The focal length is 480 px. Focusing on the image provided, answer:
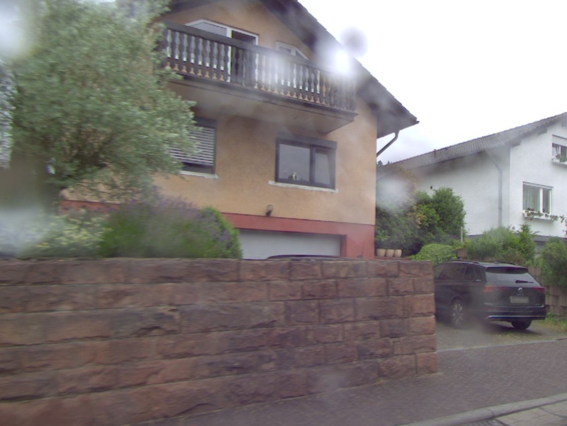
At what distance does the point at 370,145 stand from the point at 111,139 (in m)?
10.5

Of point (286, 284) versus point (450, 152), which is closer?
point (286, 284)

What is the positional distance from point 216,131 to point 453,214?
8.40 m

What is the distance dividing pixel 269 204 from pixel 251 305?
862cm

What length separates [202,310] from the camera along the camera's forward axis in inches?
194

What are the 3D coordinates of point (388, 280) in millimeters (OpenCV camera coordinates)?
(1305, 806, 5861)

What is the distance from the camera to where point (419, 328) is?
5.93m

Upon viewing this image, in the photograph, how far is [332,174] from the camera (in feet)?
48.0

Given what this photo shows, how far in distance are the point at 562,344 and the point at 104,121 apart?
7.30 metres

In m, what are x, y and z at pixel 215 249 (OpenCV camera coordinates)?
(-0.86, 0.46, 6.39)

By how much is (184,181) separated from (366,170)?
5.69 meters

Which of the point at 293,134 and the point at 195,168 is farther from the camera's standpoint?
the point at 293,134

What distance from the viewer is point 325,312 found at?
547 centimetres

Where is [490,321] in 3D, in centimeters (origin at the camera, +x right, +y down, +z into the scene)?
(474, 238, 1044)

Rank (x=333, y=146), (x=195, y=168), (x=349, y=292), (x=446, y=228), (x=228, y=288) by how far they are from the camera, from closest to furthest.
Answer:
(x=228, y=288) → (x=349, y=292) → (x=195, y=168) → (x=333, y=146) → (x=446, y=228)

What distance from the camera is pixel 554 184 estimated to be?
21.4 m

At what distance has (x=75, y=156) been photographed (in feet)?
19.6

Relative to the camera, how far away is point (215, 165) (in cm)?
1321

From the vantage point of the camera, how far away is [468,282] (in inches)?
372

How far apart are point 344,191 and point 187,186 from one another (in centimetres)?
472

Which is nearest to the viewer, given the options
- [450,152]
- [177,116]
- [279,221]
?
[177,116]

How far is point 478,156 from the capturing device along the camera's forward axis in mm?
21606

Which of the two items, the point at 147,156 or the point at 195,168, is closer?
the point at 147,156
